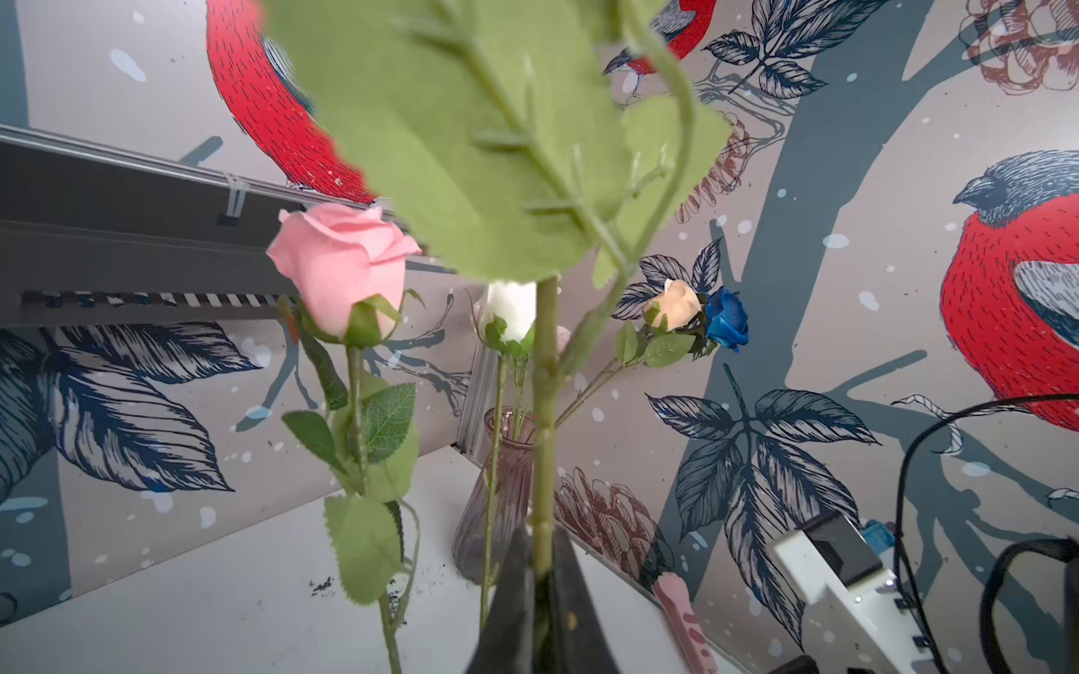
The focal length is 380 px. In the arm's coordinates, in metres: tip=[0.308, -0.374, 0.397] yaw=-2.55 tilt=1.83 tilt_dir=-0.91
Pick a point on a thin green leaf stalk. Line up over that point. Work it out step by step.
Thin green leaf stalk: pixel (357, 419)
Going straight down, the gripper lands at: (534, 547)
Offset right in the picture ≈ -0.078 m
Offset up in the picture ≈ 0.083 m
Picture right, in the arm's axes = (cos(yaw), sin(yaw)) = (cos(-2.55), sin(-2.55)) = (-0.830, -0.558)
Picture up, in the arm's axes = (-sin(yaw), cos(yaw)) = (0.558, -0.830)
Move = offset right × picture right + offset up × picture up = -0.078 × (-0.830, -0.558) + 0.083 × (0.558, -0.830) = (0.111, -0.025) m
Target = tip + move = (0.308, -0.374) + (0.111, -0.025) = (0.419, -0.399) m
Length of the move = √(0.111² + (-0.025)²) = 0.114 m
Already lined up (within 0.02 m)? 0.114 ≥ 0.02, so no
